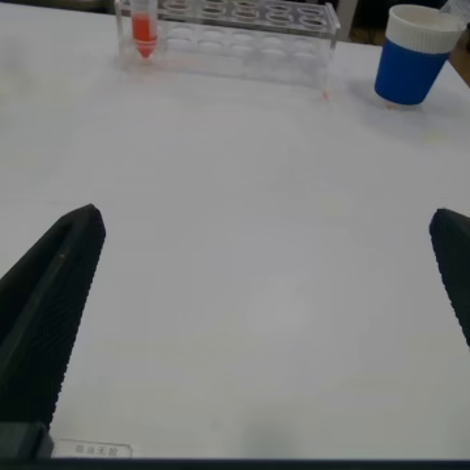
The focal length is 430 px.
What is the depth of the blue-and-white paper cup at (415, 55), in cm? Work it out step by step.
Actual size ~ 6.4 cm
Edge pixels: (383, 49), (444, 62)
Apparent size = sqrt((444 - 383)**2 + (62 - 49)**2) = 62 px
Depth = focal length * actual size / apparent size = 430 * 6.4 / 62 = 44.4 cm
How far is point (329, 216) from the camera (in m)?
0.338
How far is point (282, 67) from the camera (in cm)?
50.4
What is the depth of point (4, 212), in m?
0.309
